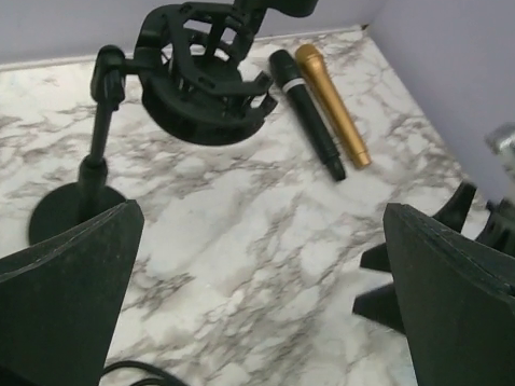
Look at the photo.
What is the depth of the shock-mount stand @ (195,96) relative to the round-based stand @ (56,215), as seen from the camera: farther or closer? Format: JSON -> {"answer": "closer"}
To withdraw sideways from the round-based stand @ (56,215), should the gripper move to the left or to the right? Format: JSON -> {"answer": "right"}
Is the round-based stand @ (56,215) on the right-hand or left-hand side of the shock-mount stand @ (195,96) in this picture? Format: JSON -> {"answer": "left"}
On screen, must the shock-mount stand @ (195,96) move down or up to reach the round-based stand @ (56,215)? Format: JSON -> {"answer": "down"}
